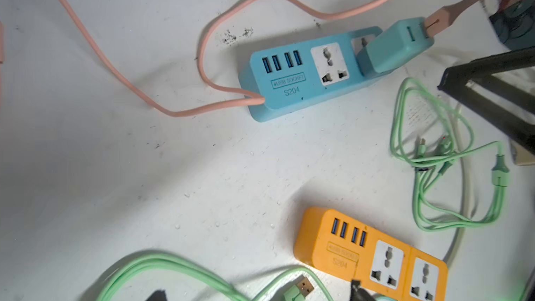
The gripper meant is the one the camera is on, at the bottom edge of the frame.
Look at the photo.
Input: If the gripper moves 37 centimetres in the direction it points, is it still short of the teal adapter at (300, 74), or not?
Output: no
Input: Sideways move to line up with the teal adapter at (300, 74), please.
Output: About 0.037 metres right.
